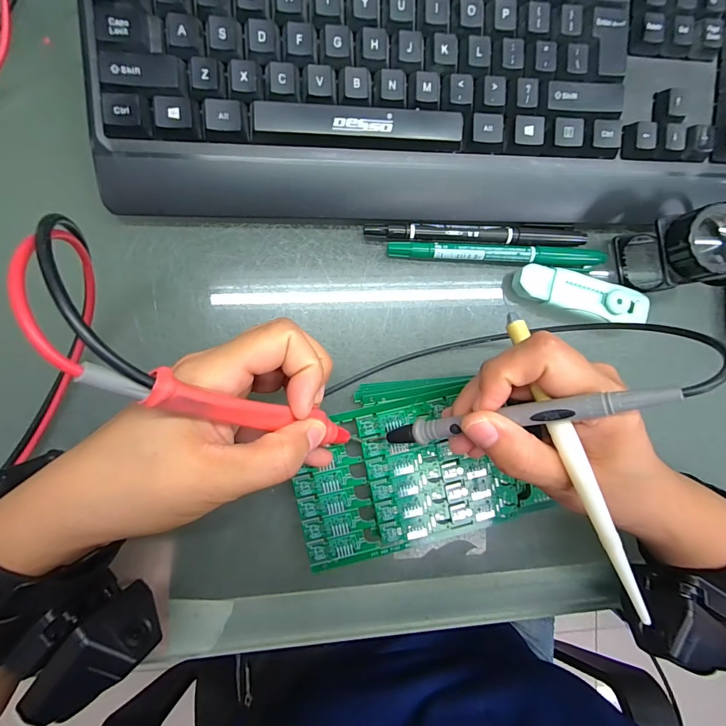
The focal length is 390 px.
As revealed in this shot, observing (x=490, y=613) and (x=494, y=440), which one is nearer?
(x=494, y=440)

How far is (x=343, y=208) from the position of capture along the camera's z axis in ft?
0.741

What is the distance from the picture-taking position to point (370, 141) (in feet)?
0.689

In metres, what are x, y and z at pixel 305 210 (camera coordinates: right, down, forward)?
(-0.033, -0.088, 0.222)

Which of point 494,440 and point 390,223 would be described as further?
point 390,223

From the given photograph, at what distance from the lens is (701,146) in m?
0.233

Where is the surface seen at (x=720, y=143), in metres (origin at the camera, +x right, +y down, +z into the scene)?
(0.221, -0.136, 0.238)

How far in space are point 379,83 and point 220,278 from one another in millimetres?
137

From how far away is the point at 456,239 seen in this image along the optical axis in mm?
237

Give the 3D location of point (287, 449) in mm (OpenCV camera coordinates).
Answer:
(-32, 36, 161)

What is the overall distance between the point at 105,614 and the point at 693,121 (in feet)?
1.335

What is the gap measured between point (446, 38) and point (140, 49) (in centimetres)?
15.6

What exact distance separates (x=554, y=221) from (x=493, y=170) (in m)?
0.055

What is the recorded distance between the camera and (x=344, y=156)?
0.699 feet

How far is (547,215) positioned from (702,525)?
19.1 cm

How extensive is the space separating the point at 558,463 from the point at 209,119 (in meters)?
0.239

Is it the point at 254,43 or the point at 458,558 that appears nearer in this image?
the point at 254,43

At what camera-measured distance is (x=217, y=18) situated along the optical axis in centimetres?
19.1

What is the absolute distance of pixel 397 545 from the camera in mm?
229

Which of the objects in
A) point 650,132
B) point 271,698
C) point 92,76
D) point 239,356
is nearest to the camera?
point 239,356

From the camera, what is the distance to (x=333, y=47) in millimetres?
200

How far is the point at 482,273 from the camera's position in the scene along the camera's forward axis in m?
0.247

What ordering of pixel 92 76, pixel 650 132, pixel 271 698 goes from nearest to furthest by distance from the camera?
pixel 92 76 → pixel 650 132 → pixel 271 698
